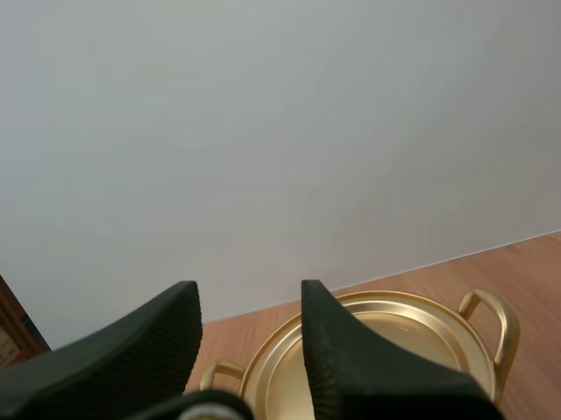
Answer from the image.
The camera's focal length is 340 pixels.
Input: Tell me the distance from the viewpoint to the spot at pixel (77, 255). Roughly is fine. Answer in a sentence.
Output: Measured from the camera, the spot at pixel (77, 255) is 439 millimetres away.
Input: Give me the depth of the spot at pixel (123, 141). Roughly is fine. Answer in a sentence.
Output: The spot at pixel (123, 141) is at a depth of 380 millimetres.
Input: Who's closer to the camera, the spot at pixel (72, 139) or the spot at pixel (93, 293)? Answer in a sentence.
Output: Between the spot at pixel (72, 139) and the spot at pixel (93, 293), the one closer to the camera is the spot at pixel (72, 139).
Input: The spot at pixel (185, 211) and the spot at pixel (264, 69): which one is nearer to the camera? Answer in a sentence.
Output: Between the spot at pixel (185, 211) and the spot at pixel (264, 69), the one more in the foreground is the spot at pixel (264, 69).
Input: Tell me how far into the scene the spot at pixel (239, 325) sits, measured from the camera. Roughly is fine. Answer in a sentence.
Output: The distance from the camera to the spot at pixel (239, 325) is 445 millimetres.
